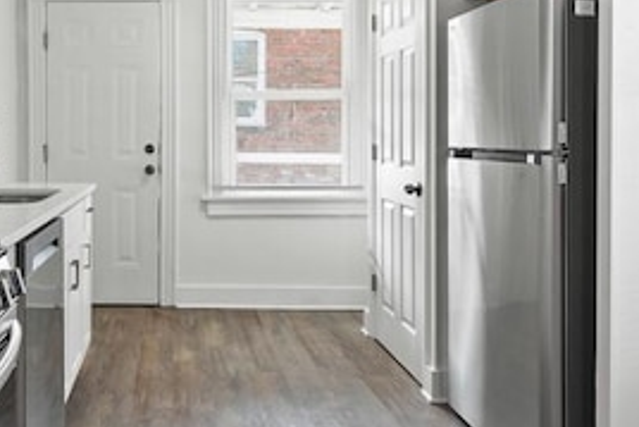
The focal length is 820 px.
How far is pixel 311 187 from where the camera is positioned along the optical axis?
210 inches

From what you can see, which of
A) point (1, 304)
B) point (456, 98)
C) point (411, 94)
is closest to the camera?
point (1, 304)

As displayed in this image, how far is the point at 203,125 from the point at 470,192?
2.35 metres

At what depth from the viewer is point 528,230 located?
9.29 feet

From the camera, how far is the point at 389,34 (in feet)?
13.9

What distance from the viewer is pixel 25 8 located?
484cm

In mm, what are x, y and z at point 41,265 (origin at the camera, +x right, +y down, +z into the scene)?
(-817, 159, 2346)

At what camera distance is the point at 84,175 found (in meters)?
5.03

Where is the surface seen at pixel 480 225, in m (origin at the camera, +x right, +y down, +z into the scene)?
(0.56, 0.03, 3.16)

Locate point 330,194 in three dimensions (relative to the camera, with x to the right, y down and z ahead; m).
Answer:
(0.05, -0.13, 5.28)

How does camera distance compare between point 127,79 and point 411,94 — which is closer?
point 411,94

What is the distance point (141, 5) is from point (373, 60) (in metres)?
1.52

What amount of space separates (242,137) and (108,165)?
2.87 ft

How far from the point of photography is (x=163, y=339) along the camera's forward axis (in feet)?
14.4

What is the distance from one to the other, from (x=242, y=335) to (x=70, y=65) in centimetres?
198

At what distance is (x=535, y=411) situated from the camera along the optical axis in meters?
2.82

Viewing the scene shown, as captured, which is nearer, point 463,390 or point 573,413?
point 573,413

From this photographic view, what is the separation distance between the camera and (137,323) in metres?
4.73

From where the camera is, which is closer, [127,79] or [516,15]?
[516,15]

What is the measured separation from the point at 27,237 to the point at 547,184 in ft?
5.23

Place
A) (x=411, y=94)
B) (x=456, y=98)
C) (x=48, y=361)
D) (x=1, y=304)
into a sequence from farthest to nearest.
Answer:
1. (x=411, y=94)
2. (x=456, y=98)
3. (x=48, y=361)
4. (x=1, y=304)

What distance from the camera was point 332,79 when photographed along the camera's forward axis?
5.31 metres

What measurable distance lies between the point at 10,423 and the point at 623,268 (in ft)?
5.82
